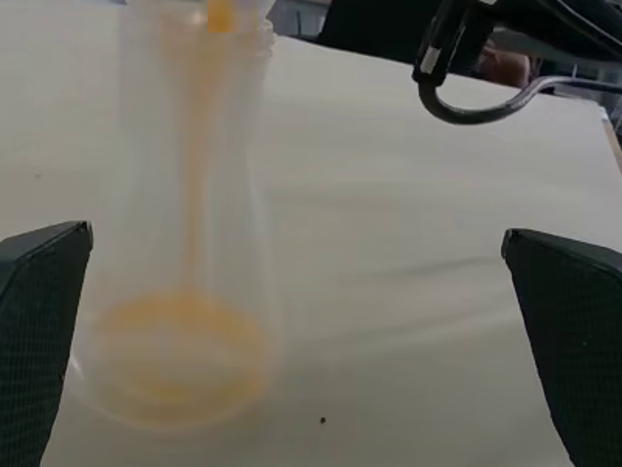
Pixel x=234, y=383 has a depth from the camera of 22.9 cm.
Taking depth into account, pixel x=559, y=294 and pixel x=526, y=303 are 1.1 cm apart.
Looking through the camera, pixel x=559, y=294 is about 8.9 cm away.
The 3D distance between pixel x=565, y=340 and pixel x=234, y=383 comes to 16.1 cm.
